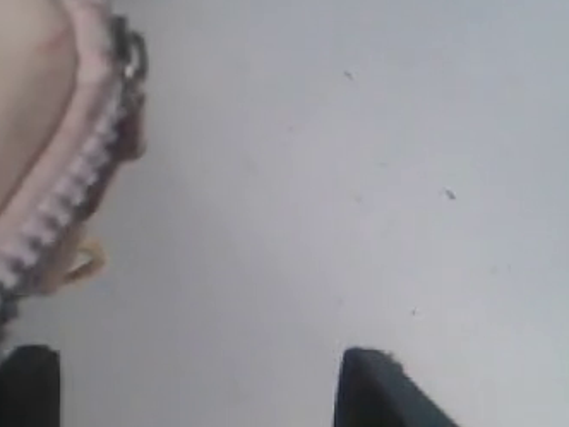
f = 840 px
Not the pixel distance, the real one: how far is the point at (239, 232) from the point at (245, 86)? roughly 55 millimetres
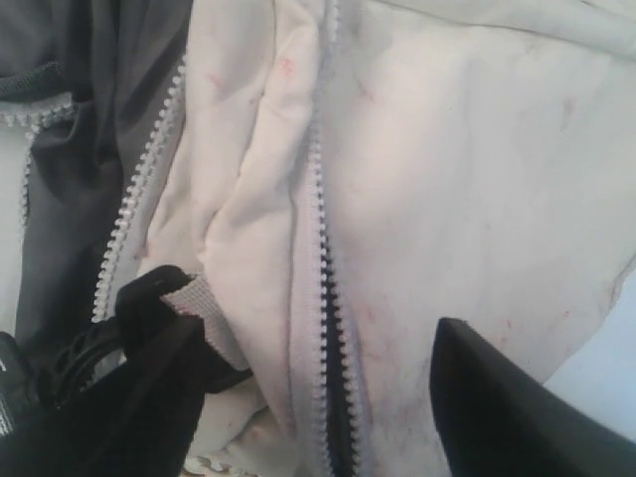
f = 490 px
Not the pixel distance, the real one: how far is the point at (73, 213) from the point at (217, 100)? roughly 78 millimetres
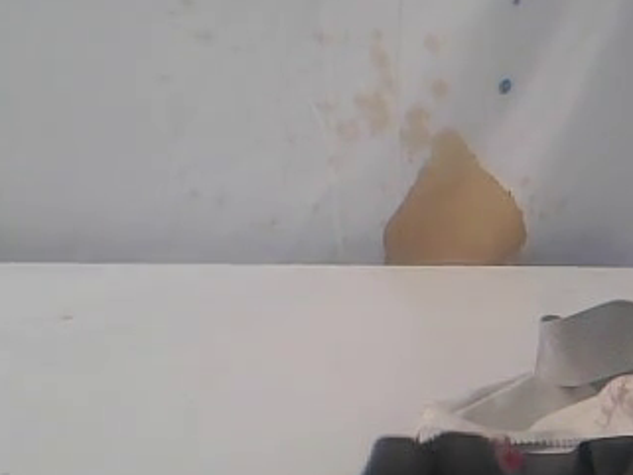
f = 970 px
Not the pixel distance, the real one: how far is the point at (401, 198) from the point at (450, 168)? roughly 47 millimetres
